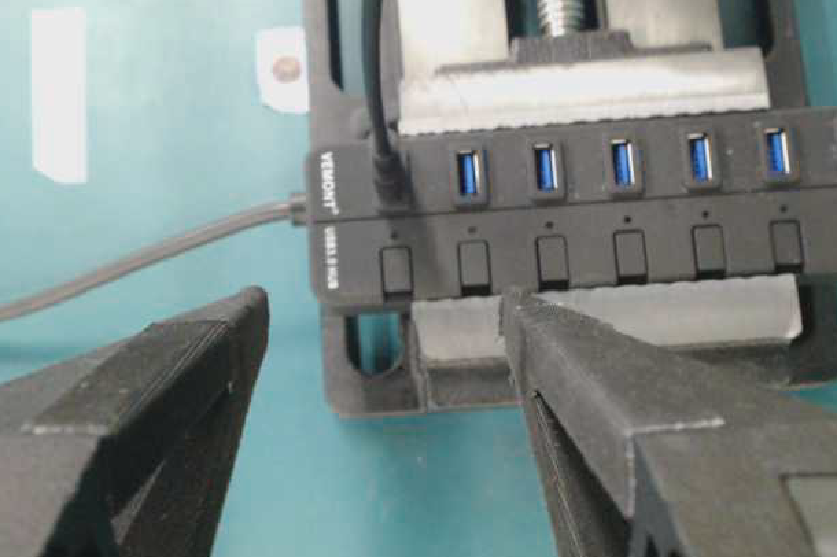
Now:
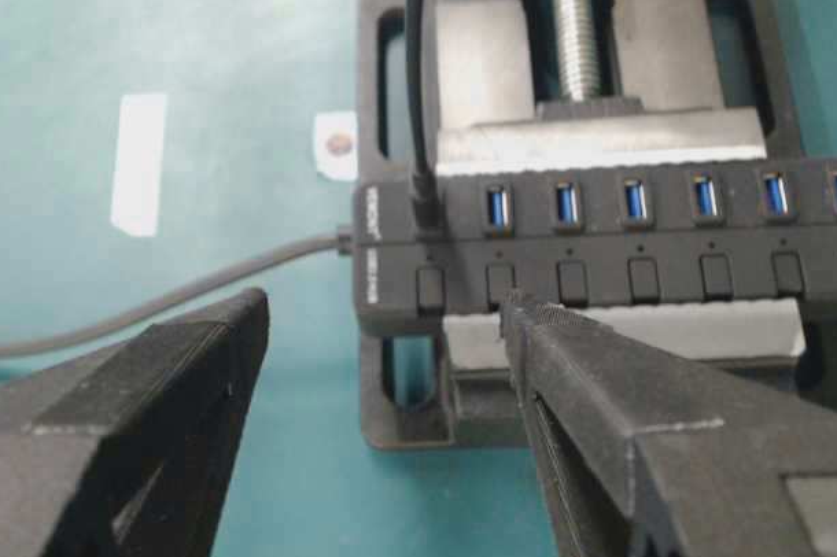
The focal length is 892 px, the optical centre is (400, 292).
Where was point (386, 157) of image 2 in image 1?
[341, 89]
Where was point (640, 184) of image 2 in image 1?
[627, 142]
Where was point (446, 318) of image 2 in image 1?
[415, 305]
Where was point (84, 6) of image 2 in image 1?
out of view
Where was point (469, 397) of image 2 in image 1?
[442, 384]
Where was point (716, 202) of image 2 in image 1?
[712, 163]
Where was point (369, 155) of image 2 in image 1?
[322, 86]
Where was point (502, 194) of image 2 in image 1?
[474, 157]
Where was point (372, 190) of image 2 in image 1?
[327, 155]
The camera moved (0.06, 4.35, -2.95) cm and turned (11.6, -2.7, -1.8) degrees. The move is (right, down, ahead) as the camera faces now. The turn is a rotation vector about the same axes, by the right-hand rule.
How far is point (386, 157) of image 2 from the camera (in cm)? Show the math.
Match in image 1: (341, 89)
Lens distortion: small
With the camera's turn undone = (341, 89) rotated by (-11.6, 2.7, 1.8) degrees = (388, 272)
Parallax in y = 272 - 157 = 115 px
Pixels from centre = 272 - 292 = -20 px
Depth = (focal length × move down - pixels from centre × move ahead) / parallax = (892 × 4.35 - (-20) × (-2.95)) / 115 = (3880.2 - 59) / 115 = 3821.2 / 115 = 33.2 cm
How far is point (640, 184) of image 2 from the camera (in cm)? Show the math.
Match in image 1: (627, 142)
Lens distortion: small
With the camera's turn undone = (627, 142) rotated by (-11.6, 2.7, 1.8) degrees = (671, 331)
Parallax in y = 331 - 184 = 147 px
Pixels from centre = 331 - 292 = 39 px
Depth = (focal length × move down - pixels from centre × move ahead) / parallax = (892 × 4.35 - 39 × (-2.95)) / 147 = (3880.2 - (-115.05)) / 147 = 3995.25 / 147 = 27.2 cm
